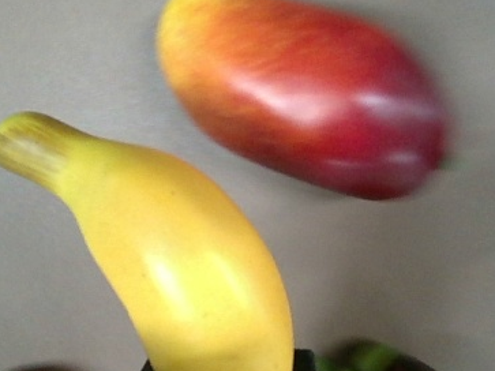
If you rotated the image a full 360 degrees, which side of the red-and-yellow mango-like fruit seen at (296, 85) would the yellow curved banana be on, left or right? left
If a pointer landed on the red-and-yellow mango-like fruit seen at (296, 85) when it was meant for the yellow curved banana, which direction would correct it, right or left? left
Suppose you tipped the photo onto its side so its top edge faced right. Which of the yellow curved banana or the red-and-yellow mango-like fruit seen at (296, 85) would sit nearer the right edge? the red-and-yellow mango-like fruit
